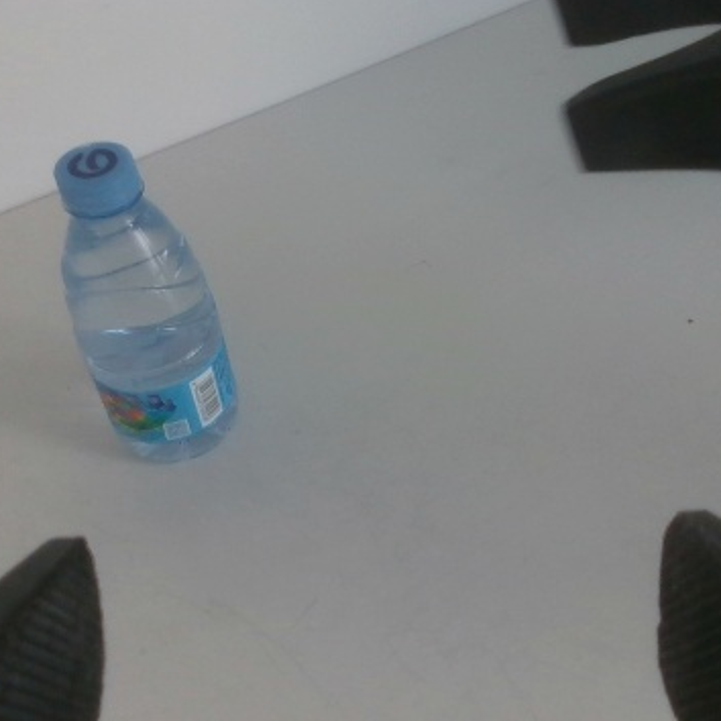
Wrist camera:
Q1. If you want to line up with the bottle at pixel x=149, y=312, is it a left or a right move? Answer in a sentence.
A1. Compared with the jaws, the bottle at pixel x=149, y=312 is off to the left.

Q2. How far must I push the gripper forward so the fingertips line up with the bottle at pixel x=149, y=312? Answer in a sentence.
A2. Projected onto the approach axis, the distance from the fingertips to the bottle at pixel x=149, y=312 comes to 11.1 in.

